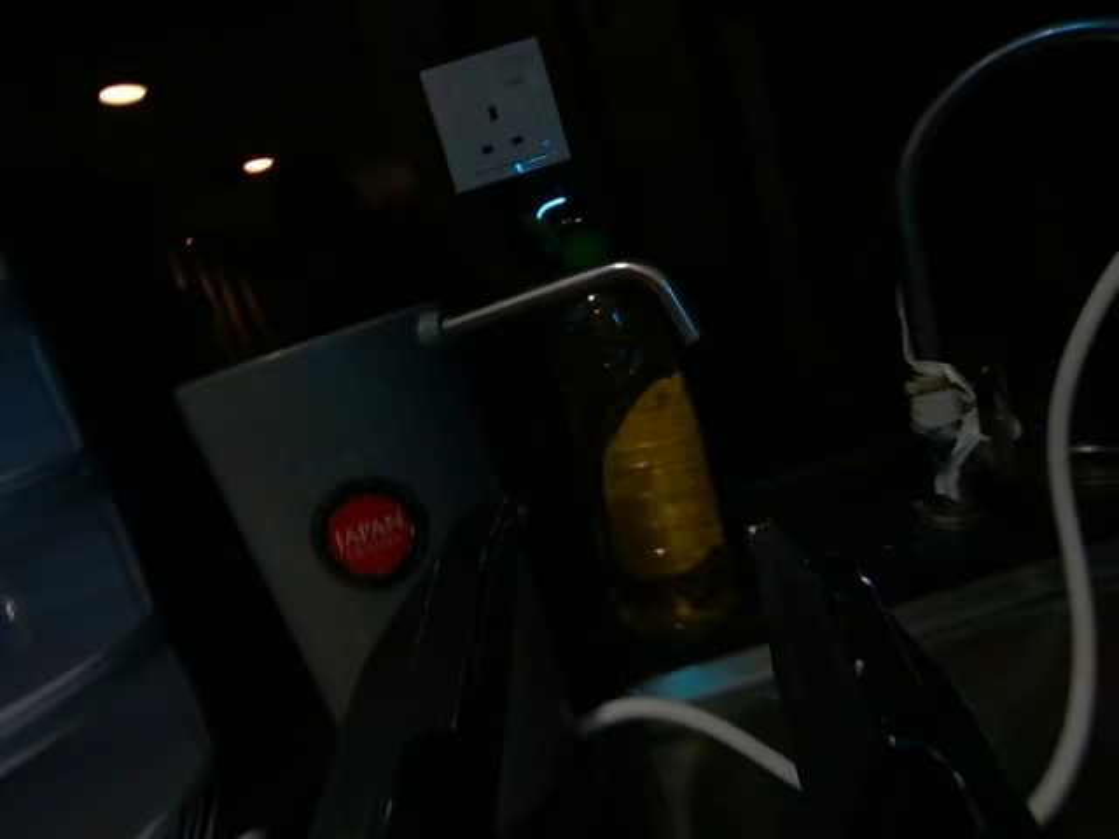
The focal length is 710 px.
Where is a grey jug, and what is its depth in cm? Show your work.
Location: (331, 507)
Endpoints: (253, 557), (482, 442)
Apparent size = sqrt((482 - 253)^2 + (557 - 442)^2) = 256 px
True size: about 11.7 cm
Distance from the camera = focal length * true size / apparent size = 710 * 11.7 / 256 = 32.4 cm
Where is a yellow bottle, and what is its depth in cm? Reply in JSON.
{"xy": [651, 483], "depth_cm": 45.2}
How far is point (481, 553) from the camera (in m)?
0.09
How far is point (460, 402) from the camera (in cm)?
33.9
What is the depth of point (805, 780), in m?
0.09
